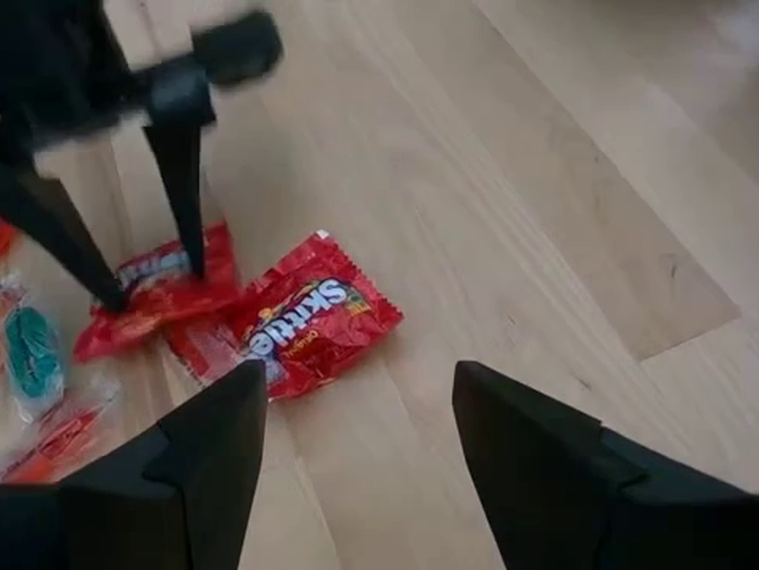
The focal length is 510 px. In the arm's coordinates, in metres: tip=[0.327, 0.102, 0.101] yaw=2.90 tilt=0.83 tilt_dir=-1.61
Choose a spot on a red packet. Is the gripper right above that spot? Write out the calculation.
Red packet: pixel (310, 314)
Where the gripper would land: (402, 451)
Offset right in the picture ≈ -0.034 m
Offset up in the picture ≈ 0.054 m
Picture right, in the arm's axes = (cos(yaw), sin(yaw)) = (cos(2.90), sin(2.90)) = (-0.971, 0.239)
Picture up, in the arm's axes = (-sin(yaw), cos(yaw)) = (-0.239, -0.971)
Move = offset right * picture right + offset up * picture up = -0.034 * (-0.971, 0.239) + 0.054 * (-0.239, -0.971) = (0.020, -0.061) m
Target = tip + move = (0.327, 0.102) + (0.020, -0.061) = (0.347, 0.041) m
Length of the move = sqrt(0.020^2 + (-0.061)^2) = 0.064 m
Lined up (within 0.02 m)? 0.064 >= 0.02, so no
